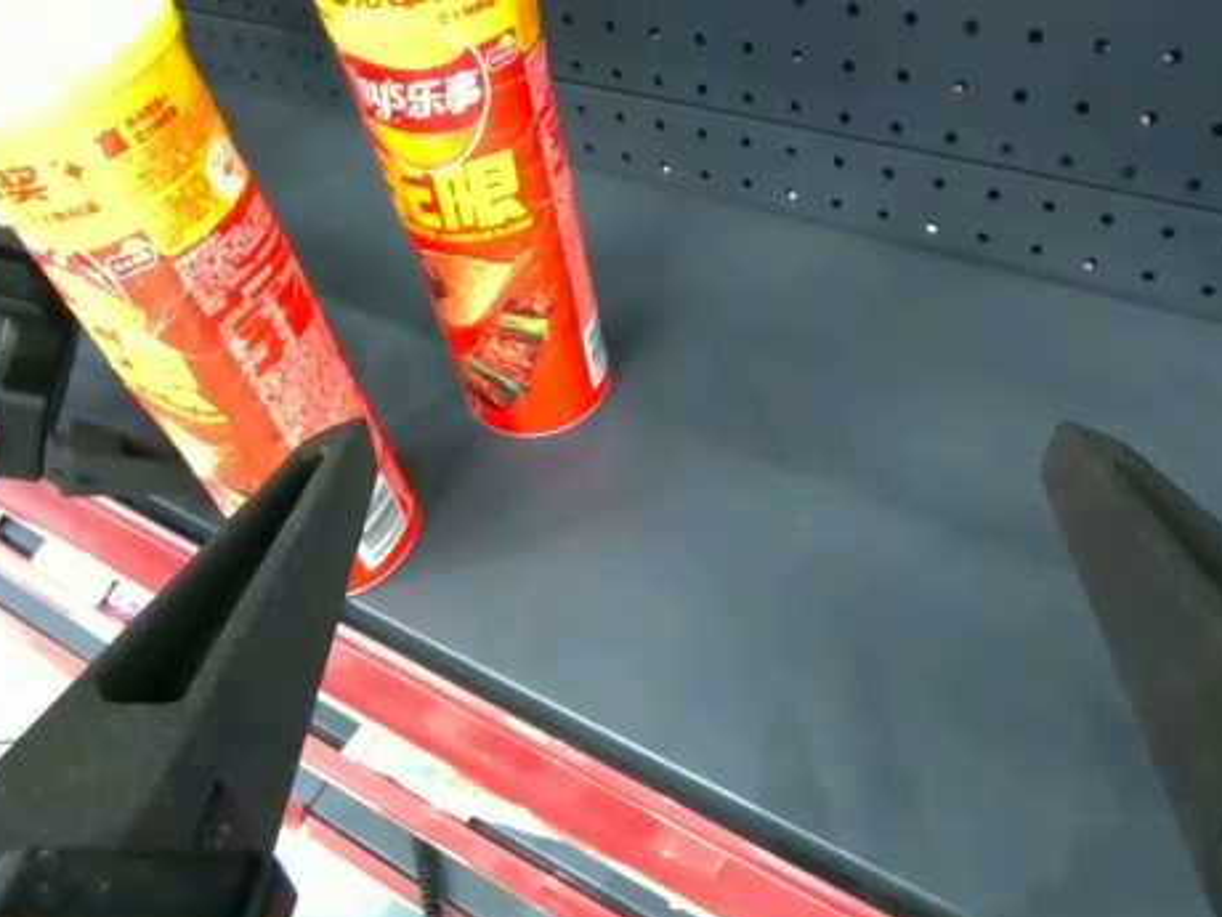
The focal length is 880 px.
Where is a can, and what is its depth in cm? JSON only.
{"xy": [444, 57], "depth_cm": 24.3}
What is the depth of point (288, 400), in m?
0.247
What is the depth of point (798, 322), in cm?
40.3
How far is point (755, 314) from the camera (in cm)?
41.0
